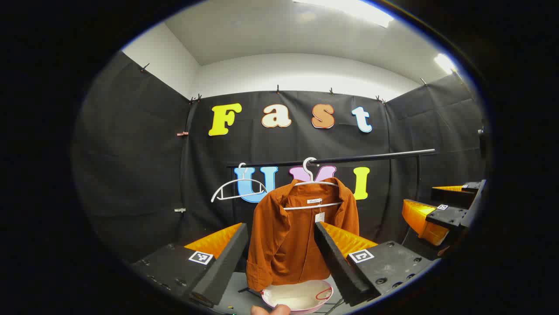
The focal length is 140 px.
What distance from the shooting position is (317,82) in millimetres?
1324

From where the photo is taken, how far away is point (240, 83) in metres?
1.37

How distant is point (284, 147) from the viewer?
105.5 cm

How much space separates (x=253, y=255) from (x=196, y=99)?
1.51m

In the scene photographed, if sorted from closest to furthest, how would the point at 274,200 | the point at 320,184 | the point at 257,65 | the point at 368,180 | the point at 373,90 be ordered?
the point at 274,200, the point at 320,184, the point at 368,180, the point at 373,90, the point at 257,65

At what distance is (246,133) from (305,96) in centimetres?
64.4

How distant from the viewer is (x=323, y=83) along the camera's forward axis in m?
1.31

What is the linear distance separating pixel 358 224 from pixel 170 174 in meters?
1.24

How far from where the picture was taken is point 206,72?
1.42m

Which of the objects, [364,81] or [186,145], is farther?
[364,81]

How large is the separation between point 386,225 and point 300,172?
3.399 feet

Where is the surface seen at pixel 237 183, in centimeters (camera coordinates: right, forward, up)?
(-30.5, 99.9, -20.5)

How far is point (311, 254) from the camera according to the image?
45.8 cm

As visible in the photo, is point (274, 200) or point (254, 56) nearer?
point (274, 200)

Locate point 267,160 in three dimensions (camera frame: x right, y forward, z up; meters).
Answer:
(-0.086, 1.042, -0.004)

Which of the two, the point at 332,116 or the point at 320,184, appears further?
the point at 332,116

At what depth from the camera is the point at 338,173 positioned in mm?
991

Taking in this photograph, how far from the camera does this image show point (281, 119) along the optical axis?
1.09m

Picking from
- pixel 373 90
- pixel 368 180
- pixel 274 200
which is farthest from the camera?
pixel 373 90

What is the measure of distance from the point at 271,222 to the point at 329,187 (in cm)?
25.0

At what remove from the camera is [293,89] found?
3.870 feet

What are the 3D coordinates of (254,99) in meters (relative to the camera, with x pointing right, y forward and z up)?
(-0.217, 1.134, 0.614)

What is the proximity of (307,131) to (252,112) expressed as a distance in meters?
0.50
